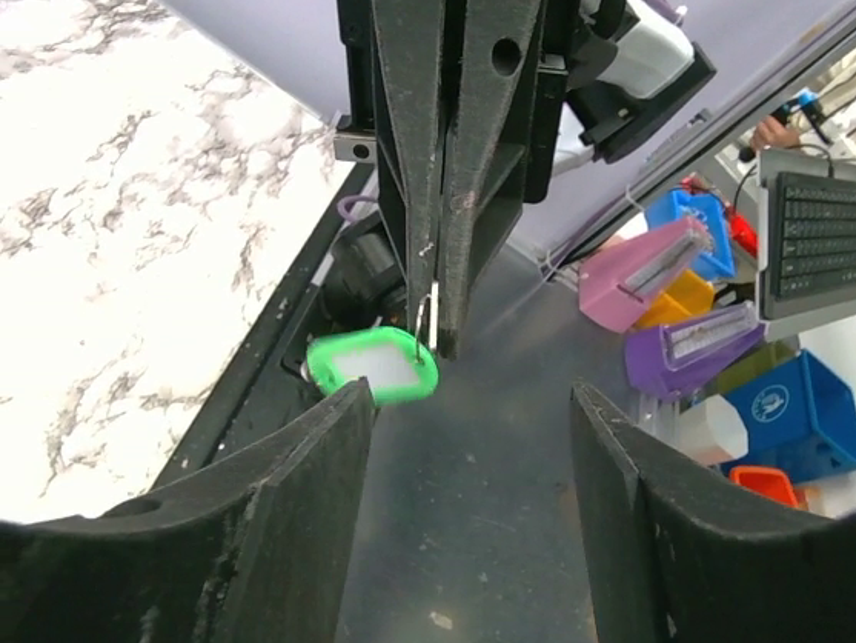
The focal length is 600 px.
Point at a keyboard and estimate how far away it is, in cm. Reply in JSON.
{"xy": [824, 220], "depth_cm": 66.1}
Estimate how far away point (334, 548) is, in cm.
11.3
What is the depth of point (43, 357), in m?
0.475
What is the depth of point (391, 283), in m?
0.556
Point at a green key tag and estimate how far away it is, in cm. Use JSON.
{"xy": [384, 356], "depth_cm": 15.7}
